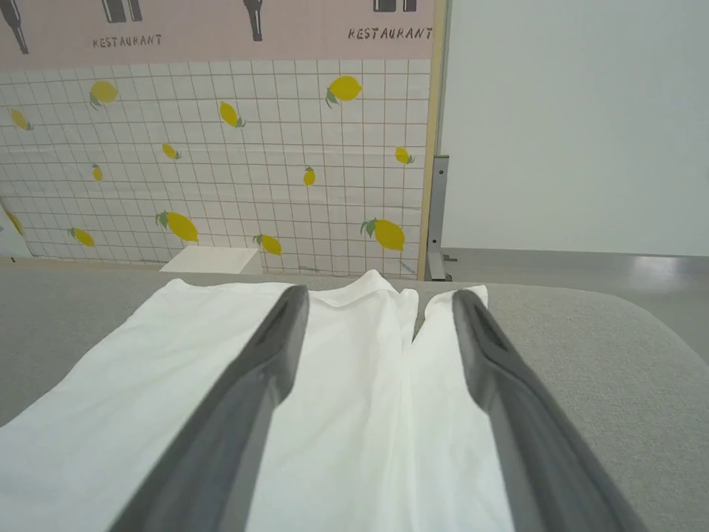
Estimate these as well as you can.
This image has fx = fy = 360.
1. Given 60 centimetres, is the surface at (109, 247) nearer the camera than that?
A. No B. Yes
A.
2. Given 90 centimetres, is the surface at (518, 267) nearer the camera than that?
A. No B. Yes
A.
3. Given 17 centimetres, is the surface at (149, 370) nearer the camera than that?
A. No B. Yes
A.
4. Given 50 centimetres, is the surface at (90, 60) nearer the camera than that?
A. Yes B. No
B.
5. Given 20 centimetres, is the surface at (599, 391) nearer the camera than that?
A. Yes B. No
B.
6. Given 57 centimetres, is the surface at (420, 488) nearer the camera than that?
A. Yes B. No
A.
